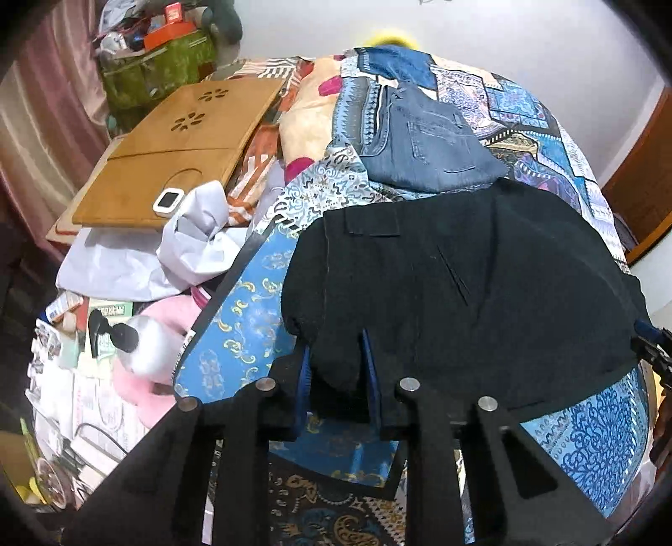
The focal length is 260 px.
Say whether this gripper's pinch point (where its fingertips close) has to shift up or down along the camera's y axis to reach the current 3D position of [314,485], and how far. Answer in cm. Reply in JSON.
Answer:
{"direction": "down", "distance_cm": 9.1}

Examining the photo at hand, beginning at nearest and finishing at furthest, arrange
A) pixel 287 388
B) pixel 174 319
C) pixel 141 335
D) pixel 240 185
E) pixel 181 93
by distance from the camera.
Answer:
pixel 287 388
pixel 141 335
pixel 174 319
pixel 240 185
pixel 181 93

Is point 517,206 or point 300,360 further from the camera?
point 517,206

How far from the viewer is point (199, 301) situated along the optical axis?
282mm

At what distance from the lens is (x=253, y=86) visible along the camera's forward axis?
1.643 feet

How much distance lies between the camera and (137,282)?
326 millimetres

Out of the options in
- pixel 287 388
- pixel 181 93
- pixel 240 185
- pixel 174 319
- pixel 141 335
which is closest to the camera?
pixel 287 388

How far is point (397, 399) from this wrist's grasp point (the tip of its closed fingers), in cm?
6.1

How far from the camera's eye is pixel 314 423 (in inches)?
6.07

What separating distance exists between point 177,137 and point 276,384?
1.667ft

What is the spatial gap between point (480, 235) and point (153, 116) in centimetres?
69.9

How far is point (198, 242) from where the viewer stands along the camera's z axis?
11.09 inches

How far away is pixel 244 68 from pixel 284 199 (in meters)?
0.741

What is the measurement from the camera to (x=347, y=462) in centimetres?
12.4

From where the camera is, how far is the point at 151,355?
19.7 centimetres

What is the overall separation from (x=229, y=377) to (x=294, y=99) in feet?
2.110

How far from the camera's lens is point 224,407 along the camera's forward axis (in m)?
0.070

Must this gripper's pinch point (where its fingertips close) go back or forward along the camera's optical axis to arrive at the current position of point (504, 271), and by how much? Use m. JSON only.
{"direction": "forward", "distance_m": 0.030}

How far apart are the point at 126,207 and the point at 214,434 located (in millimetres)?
403

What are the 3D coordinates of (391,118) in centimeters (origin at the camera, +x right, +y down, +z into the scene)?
(9.9, -28.0, 40.8)

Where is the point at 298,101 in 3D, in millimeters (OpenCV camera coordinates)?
(-89, -387, 491)

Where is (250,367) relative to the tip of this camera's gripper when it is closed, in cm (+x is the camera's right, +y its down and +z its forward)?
(-7.3, 4.6, 6.9)

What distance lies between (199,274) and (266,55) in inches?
59.01

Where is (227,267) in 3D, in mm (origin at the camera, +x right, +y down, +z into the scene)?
(-136, -5, 300)

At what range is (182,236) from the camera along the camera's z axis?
262 mm

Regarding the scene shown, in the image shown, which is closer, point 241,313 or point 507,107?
point 241,313
